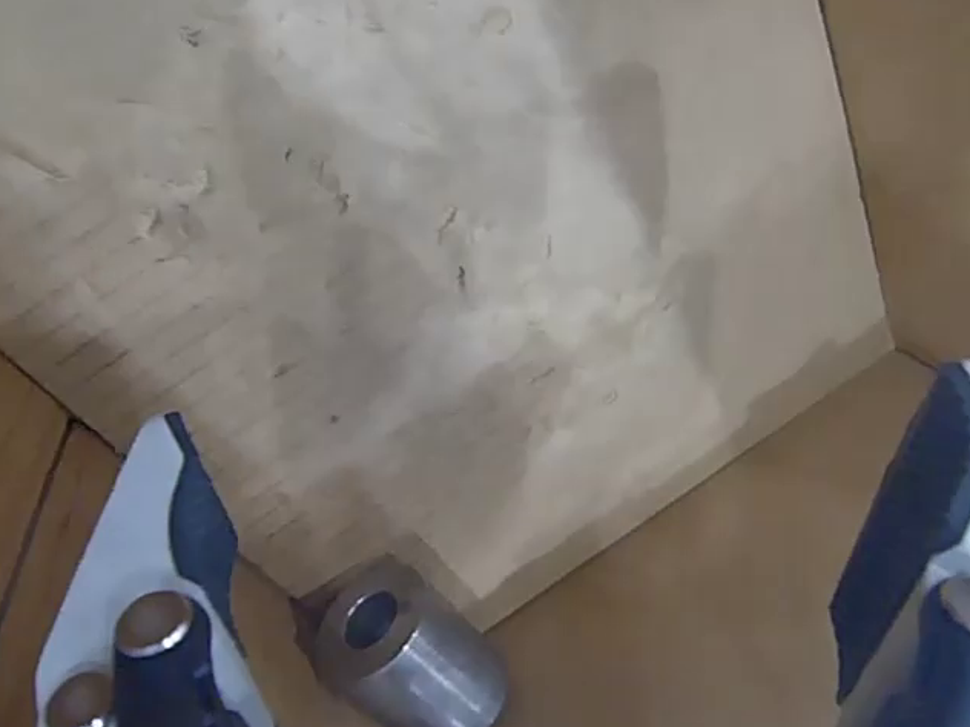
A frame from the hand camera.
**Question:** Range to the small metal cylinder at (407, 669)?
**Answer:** Estimated at 218 mm.

